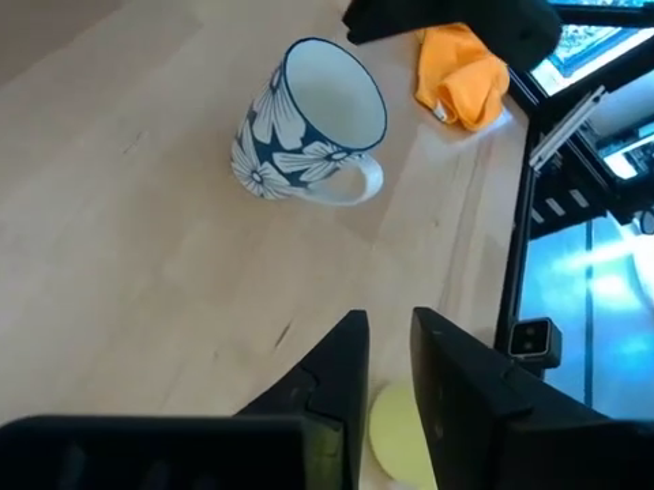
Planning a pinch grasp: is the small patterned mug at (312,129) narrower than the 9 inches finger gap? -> Yes
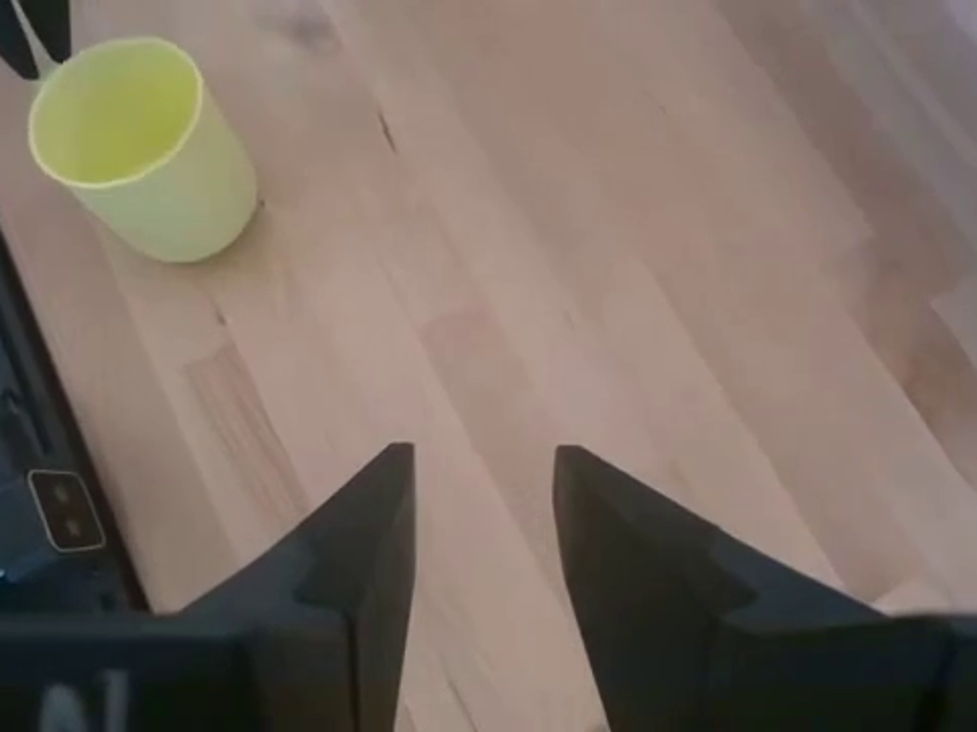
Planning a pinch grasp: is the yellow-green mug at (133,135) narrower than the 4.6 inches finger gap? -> Yes
